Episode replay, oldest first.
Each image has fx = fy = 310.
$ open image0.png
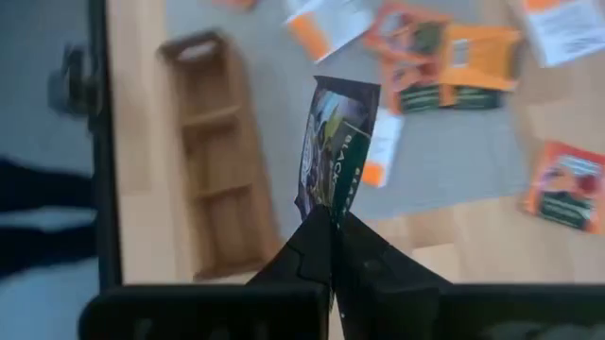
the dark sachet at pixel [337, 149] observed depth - 3.9 inches
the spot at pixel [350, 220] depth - 3.5 inches
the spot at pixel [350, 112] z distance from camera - 3.8 inches
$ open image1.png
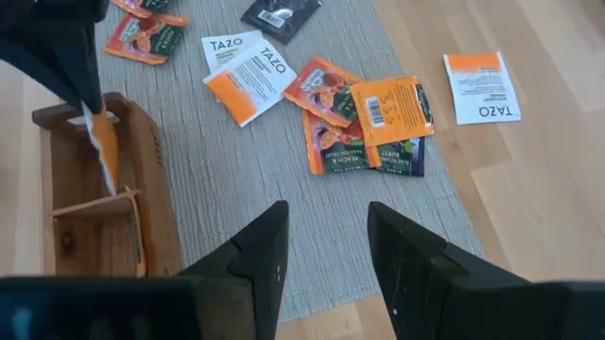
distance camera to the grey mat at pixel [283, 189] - 11.3 inches
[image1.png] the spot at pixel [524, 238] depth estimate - 10.8 inches
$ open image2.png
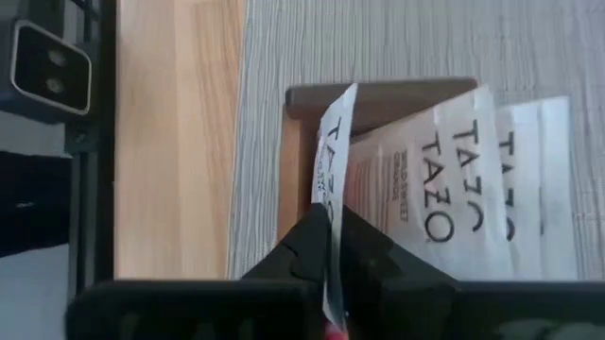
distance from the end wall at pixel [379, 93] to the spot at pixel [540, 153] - 2.0 inches
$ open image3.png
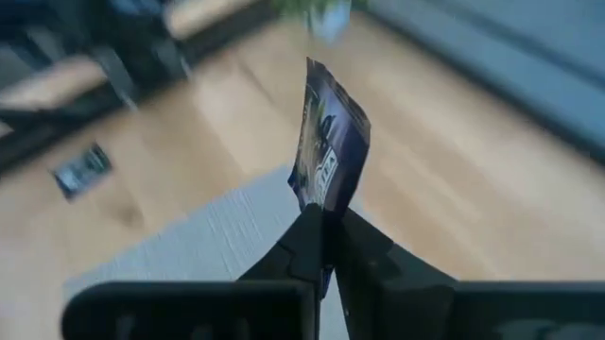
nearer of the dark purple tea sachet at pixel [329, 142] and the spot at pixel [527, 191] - the dark purple tea sachet at pixel [329, 142]
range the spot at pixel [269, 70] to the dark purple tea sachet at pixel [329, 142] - 16.4 inches
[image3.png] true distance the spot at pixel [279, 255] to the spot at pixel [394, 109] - 15.3 inches
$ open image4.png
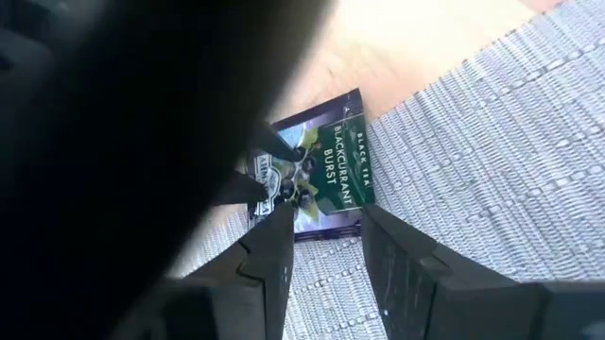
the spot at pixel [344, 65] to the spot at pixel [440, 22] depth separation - 1.1 inches
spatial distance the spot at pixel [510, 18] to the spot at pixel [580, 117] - 1.7 inches
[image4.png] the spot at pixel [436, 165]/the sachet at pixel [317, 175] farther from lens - the sachet at pixel [317, 175]
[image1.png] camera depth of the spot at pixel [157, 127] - 11.9 inches
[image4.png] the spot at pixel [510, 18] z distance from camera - 4.3 inches
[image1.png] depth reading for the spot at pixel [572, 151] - 11.8 inches
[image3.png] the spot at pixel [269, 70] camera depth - 19.1 inches
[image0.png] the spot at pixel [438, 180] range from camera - 12.3 inches
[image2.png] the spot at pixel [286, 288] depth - 1.3 inches
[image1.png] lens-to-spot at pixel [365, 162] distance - 11.3 inches
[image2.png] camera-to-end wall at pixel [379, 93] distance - 4.2 inches
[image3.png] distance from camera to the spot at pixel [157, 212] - 15.3 inches
